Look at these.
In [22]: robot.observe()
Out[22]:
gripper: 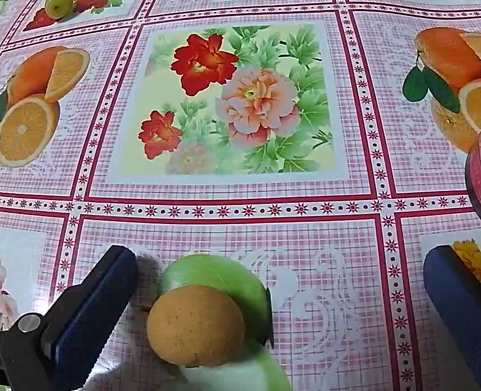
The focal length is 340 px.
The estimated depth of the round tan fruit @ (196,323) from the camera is 0.090 m.
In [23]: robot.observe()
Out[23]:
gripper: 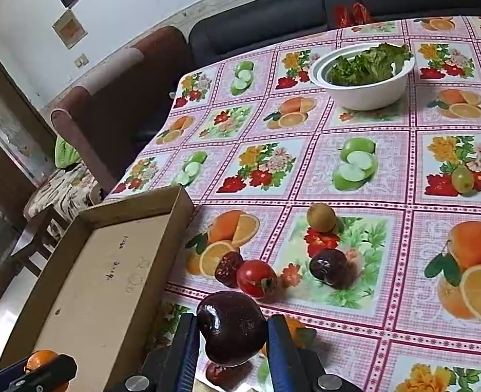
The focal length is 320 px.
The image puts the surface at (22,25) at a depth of 2.112 m.
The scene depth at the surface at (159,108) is 1.654 m.
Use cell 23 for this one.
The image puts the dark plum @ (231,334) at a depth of 0.106 m.
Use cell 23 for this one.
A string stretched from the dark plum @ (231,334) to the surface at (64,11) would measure 2.769 m.
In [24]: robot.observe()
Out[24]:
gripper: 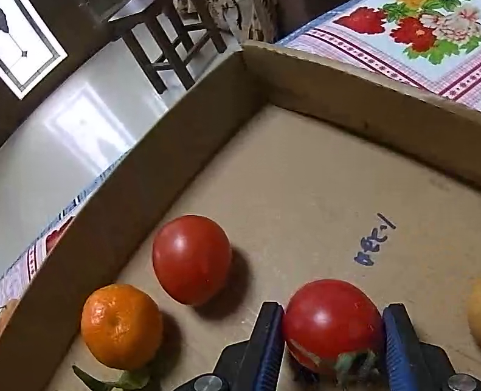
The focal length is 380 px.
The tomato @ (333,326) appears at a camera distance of 0.099 m.
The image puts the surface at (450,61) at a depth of 0.180 m.
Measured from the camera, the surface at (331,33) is 0.230 m away.
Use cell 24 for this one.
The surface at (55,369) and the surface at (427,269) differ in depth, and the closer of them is the surface at (427,269).
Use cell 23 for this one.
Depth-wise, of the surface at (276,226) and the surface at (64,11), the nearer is the surface at (276,226).
